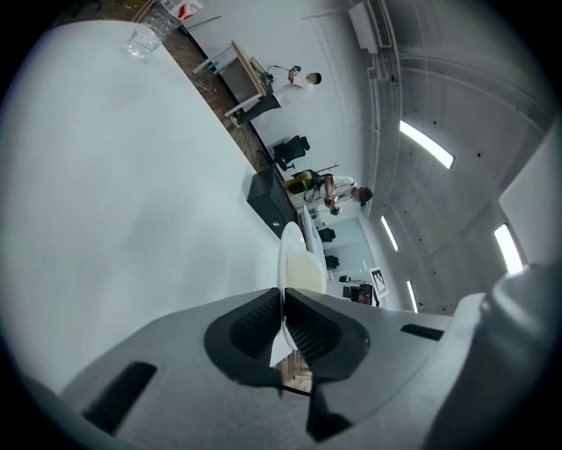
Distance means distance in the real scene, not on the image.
The Euclidean distance from pixel (x=311, y=159) to pixel (x=246, y=171) measures 313 centimetres.
Depth comparison of pixel (x=335, y=221) and pixel (x=162, y=257): the farther is pixel (x=335, y=221).
Pixel (x=262, y=273) is at a depth of 33 centimetres.
Along the camera's viewing axis, pixel (x=313, y=141) is 265 centimetres out.
